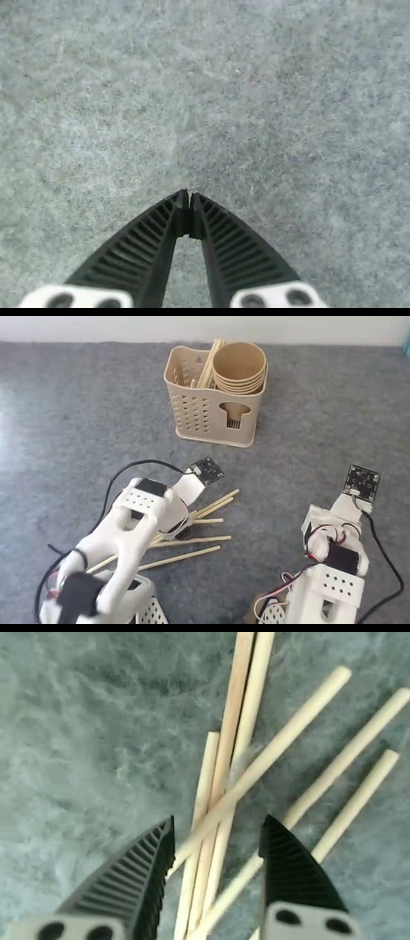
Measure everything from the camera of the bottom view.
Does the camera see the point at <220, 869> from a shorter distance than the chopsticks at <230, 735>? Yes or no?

no

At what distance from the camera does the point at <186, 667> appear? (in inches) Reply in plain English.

From where the picture was taken, the point at <186, 667> is about 4.0 in away.

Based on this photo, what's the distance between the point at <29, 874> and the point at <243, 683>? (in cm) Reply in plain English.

Between the point at <29, 874> and the point at <243, 683>, the distance is 13.5 cm.

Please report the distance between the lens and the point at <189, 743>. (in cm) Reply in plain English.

The point at <189, 743> is at a depth of 11.4 cm.

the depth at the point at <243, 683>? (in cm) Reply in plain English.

The depth of the point at <243, 683> is 10.1 cm.

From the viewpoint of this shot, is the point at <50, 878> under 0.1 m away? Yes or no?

no

